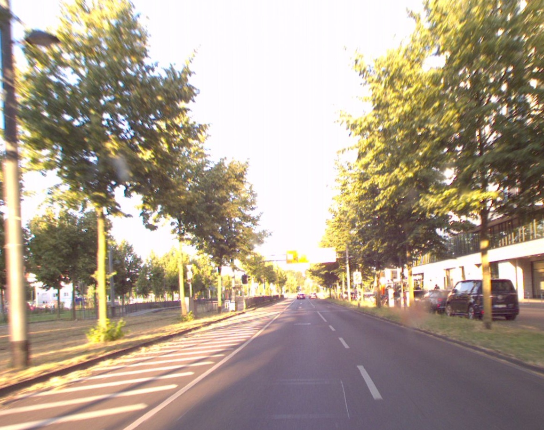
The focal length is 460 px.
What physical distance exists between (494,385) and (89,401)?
602 cm

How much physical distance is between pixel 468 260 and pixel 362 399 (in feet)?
159

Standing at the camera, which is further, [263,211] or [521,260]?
[521,260]

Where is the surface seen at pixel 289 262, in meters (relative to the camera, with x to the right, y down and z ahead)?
(2.32, 6.16, 58.59)

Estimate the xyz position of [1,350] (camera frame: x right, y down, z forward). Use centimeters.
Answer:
(-821, 410, 1397)

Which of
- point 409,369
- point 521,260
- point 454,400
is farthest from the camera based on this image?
point 521,260

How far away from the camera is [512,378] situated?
6865 mm

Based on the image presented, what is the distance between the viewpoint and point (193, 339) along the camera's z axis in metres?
15.3

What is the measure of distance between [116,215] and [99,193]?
888 mm

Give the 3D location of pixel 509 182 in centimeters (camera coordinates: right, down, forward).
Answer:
(674, -89, 1284)

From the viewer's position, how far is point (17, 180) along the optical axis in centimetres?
991

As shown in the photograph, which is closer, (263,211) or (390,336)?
(390,336)

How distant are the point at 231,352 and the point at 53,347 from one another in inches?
251

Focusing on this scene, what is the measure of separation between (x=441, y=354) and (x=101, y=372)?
7.30 m

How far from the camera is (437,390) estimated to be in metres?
6.29

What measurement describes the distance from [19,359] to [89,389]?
4821 mm

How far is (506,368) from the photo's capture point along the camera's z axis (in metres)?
7.76

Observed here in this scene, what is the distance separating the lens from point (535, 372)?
7.33m

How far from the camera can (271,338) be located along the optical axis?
14965 millimetres

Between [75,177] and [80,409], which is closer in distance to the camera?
[80,409]

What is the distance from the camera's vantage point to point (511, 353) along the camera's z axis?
8743 mm

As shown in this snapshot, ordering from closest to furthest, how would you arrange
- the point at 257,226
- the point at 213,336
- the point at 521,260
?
the point at 213,336 < the point at 257,226 < the point at 521,260

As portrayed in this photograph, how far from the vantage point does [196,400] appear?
20.3ft
